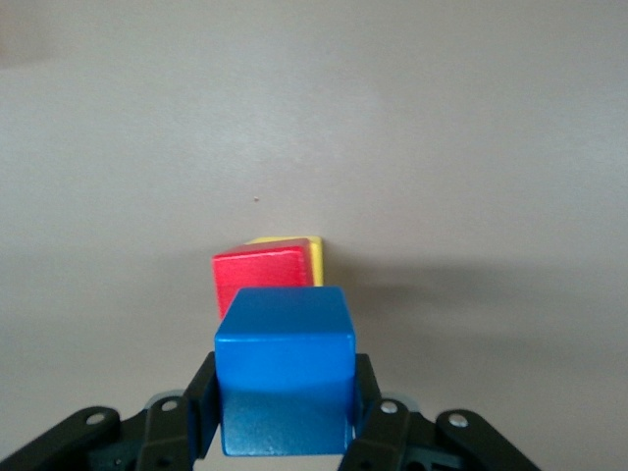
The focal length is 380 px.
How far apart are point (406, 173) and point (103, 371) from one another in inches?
11.61

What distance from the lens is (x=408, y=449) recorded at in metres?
0.103

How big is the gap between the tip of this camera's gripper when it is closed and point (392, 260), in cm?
15.1

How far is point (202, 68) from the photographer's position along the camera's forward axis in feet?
0.940

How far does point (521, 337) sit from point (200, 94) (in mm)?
309

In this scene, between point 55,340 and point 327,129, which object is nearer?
point 327,129

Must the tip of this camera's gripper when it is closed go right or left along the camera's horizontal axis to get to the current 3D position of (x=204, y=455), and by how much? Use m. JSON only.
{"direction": "left", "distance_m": 0.027}

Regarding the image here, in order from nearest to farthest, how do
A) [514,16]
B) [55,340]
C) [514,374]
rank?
[514,16] < [514,374] < [55,340]

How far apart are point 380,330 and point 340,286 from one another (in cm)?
4.7

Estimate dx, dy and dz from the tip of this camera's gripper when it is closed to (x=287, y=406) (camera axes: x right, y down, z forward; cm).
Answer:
(0.1, 0.2, -2.7)

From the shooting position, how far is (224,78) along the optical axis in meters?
0.286

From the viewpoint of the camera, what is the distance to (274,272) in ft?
0.635

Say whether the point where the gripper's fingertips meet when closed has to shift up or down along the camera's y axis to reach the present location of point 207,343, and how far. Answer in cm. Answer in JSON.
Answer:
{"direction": "down", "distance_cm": 2.7}

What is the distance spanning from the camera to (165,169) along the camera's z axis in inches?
11.64

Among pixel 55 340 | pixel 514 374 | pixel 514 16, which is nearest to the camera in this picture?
pixel 514 16

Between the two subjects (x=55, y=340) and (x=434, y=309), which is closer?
(x=434, y=309)

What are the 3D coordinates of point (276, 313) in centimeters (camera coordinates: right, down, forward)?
(-1.6, 3.0, 15.1)

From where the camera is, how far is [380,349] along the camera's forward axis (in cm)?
29.9

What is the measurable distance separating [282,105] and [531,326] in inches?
10.02

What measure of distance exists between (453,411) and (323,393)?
4.6 centimetres

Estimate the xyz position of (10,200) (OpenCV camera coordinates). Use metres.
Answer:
(-0.249, -0.030, 0.306)

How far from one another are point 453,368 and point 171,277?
0.235 metres

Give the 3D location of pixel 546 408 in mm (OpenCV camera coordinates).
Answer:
(180, 135, 295)

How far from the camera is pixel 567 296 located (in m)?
0.286

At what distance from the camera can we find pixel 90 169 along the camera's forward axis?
29.9cm

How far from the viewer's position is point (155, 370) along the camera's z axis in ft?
1.023

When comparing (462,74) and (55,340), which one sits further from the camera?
(55,340)
